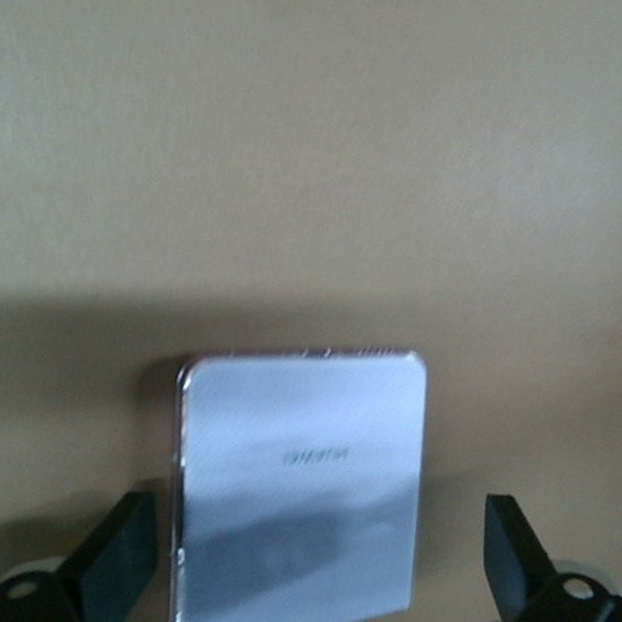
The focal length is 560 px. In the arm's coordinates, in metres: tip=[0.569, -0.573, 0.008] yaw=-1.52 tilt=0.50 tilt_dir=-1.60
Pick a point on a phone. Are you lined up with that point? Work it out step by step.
Phone: pixel (299, 458)
Spot straight below the gripper: (321, 506)
Error right in the picture ≈ -0.011 m
Error up in the picture ≈ 0.022 m
Picture right, in the arm's axes = (cos(yaw), sin(yaw)) = (cos(-1.52), sin(-1.52)) = (0.051, -0.999)
Picture up, in the arm's axes = (-sin(yaw), cos(yaw)) = (0.999, 0.051)
Move = error right × picture right + error up × picture up = -0.011 × (0.051, -0.999) + 0.022 × (0.999, 0.051) = (0.021, 0.012) m
Goal = tip + move = (0.569, -0.573) + (0.021, 0.012) = (0.590, -0.561) m
Length of the move = √(0.021² + 0.012²) = 0.024 m
Lined up (within 0.02 m)? 0.024 ≥ 0.02, so no
